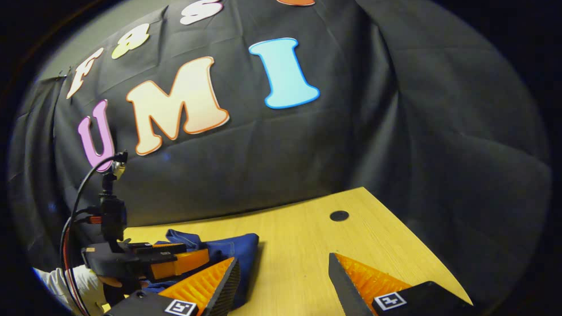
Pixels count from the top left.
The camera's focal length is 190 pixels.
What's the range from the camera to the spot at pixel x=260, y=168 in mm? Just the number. 571
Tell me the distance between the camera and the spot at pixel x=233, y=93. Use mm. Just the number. 532
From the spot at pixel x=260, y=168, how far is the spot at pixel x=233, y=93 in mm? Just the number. 290
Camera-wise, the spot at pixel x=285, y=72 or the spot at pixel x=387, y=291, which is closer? spot at pixel x=387, y=291
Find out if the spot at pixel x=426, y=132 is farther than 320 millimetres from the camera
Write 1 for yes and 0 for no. 1
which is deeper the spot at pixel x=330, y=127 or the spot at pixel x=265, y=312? spot at pixel x=330, y=127
